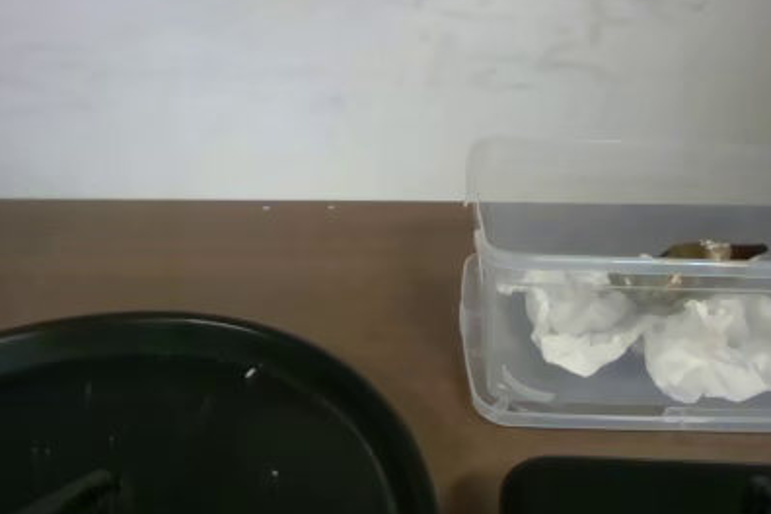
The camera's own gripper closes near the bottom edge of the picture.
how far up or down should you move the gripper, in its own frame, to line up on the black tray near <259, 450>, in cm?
down: 15.1
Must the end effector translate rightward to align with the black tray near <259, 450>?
No.
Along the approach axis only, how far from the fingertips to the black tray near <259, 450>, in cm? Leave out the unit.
19.1
